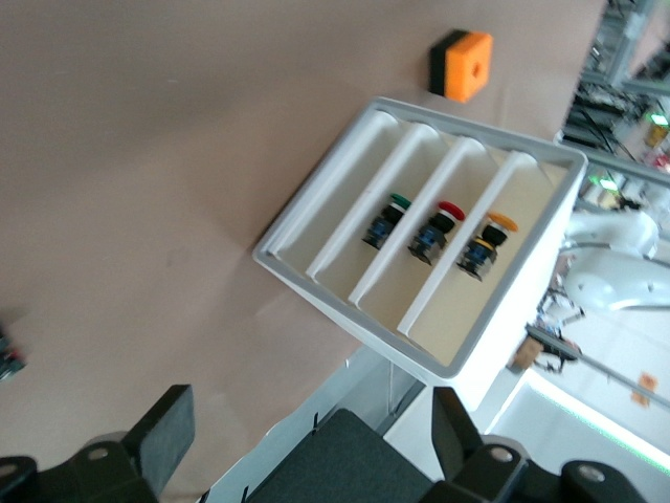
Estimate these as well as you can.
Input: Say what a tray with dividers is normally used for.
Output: Keeping small items separated and organized
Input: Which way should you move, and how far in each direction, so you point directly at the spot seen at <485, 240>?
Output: 18.1cm to the right, then 5.3cm up.
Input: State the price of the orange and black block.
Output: I can't tell the price of the orange and black block from the photo.
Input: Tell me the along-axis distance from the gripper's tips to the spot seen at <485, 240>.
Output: Roughly 31.3cm.
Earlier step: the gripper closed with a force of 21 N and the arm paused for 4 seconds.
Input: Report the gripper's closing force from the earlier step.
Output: The gripper closed with a force of 21 N.
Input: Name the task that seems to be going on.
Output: Sorting small bottles into a divided tray
